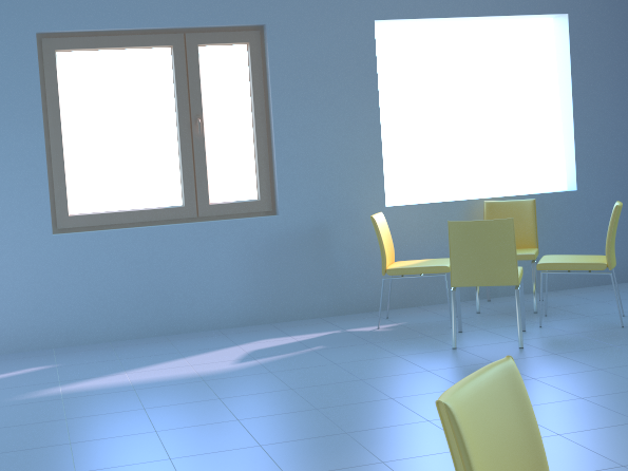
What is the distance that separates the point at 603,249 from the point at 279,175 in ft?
8.24

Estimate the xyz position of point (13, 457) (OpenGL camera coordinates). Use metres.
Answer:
(-1.19, -0.88, -3.65)

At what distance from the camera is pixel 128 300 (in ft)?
19.5

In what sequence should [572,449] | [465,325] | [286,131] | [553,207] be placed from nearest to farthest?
[572,449] → [465,325] → [286,131] → [553,207]

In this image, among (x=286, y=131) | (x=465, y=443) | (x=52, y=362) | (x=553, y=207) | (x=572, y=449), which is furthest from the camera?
(x=553, y=207)

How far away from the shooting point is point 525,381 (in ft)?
14.4

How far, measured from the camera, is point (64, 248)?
19.1ft

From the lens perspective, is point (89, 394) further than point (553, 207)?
No

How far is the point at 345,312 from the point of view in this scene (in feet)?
21.0

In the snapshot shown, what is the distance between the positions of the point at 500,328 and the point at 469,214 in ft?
4.01

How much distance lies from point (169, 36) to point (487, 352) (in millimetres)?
2812

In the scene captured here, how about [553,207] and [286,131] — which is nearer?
[286,131]

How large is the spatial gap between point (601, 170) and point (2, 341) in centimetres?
434

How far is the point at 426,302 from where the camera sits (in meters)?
6.57

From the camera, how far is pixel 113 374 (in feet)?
16.5

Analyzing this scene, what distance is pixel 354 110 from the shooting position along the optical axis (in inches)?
249

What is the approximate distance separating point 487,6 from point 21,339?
385 cm

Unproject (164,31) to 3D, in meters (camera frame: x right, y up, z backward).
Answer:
(-0.97, 1.32, -5.98)

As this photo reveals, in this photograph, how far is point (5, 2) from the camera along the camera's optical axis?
18.4 ft

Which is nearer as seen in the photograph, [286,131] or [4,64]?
[4,64]

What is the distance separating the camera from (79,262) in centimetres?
584

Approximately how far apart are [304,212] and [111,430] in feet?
8.64

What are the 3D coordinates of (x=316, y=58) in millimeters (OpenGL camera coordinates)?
(13, 1179, -6221)
